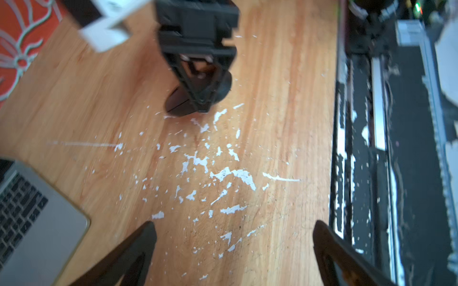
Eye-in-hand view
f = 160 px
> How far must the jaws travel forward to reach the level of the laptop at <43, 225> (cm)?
10.7 cm
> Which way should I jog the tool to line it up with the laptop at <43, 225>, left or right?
left
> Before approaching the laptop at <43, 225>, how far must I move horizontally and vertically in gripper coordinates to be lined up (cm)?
left: 29.9 cm, down: 14.3 cm
